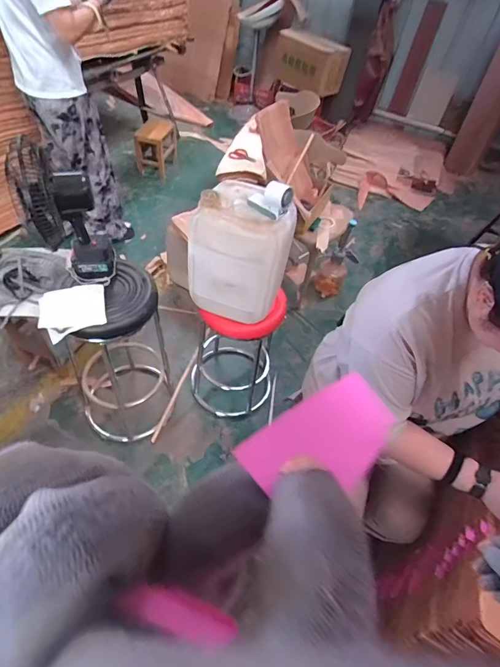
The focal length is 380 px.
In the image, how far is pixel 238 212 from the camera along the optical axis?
119.6cm

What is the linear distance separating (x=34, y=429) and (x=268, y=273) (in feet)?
4.12

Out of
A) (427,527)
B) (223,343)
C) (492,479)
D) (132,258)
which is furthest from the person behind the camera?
(132,258)

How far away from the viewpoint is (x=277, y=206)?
106.6 centimetres

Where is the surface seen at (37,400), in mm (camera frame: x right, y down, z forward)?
(-999, 317, 1779)

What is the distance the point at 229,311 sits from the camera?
1.37 metres

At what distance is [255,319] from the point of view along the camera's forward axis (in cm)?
136.8

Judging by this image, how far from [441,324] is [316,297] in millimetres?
1913

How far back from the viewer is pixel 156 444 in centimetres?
172.1

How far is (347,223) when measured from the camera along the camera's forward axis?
2.40 meters

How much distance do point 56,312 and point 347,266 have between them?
2026 mm

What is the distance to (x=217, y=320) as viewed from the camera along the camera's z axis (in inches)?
55.66

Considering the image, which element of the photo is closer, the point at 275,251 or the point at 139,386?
the point at 275,251

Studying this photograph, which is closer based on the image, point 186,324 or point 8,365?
point 8,365

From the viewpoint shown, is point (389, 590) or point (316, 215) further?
point (316, 215)

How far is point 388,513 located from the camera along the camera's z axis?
1.06 meters

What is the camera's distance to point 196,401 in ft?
6.25

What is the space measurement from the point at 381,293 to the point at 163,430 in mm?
1250

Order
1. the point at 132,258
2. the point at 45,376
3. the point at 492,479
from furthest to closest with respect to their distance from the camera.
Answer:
the point at 132,258 > the point at 45,376 > the point at 492,479

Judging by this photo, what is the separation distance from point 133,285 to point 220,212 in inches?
15.12

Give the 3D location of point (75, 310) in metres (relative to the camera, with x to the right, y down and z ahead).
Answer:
(-0.533, -0.070, 1.153)

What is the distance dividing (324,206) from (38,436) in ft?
6.82

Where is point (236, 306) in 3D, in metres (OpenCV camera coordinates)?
(-0.049, -0.095, 1.338)
